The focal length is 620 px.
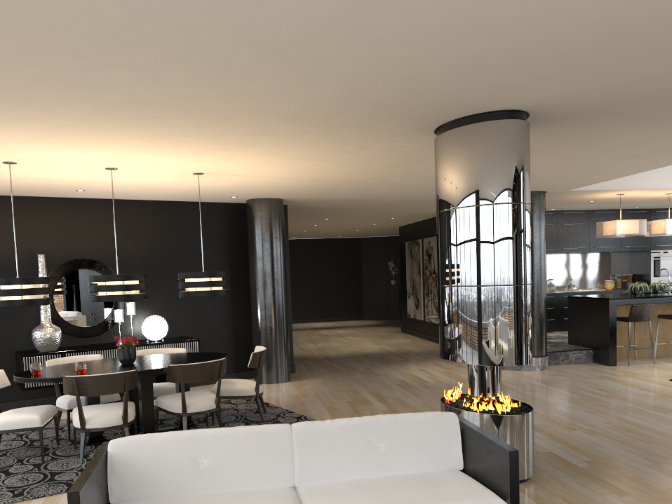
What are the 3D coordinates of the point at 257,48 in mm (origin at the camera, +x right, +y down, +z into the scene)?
(-388, -993, 3165)

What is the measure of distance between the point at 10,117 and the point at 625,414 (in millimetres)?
6274

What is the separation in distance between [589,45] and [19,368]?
7142 millimetres

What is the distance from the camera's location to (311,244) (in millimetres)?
20233

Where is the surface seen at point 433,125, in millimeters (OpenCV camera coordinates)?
(762, -975, 4945)

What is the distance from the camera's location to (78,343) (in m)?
8.25

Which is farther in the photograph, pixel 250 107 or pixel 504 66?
pixel 250 107

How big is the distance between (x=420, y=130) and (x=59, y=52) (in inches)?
111

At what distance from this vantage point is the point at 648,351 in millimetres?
10318

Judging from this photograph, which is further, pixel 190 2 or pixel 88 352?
pixel 88 352

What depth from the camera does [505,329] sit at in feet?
14.7

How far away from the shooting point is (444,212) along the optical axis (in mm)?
4883

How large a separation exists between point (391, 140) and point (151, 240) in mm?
4687

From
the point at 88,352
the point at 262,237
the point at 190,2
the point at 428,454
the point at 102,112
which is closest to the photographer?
the point at 190,2

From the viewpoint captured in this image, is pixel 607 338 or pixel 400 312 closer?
pixel 607 338

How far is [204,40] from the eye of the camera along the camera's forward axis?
9.95ft

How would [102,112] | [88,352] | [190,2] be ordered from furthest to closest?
1. [88,352]
2. [102,112]
3. [190,2]

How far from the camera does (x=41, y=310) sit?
7.68 m

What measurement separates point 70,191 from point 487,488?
654 cm

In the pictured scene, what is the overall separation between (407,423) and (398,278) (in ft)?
55.9

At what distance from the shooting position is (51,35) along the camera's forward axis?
2.91m

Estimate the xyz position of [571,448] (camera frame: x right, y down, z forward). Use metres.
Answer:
(2.07, 1.73, 5.29)

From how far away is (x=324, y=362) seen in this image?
11117 millimetres
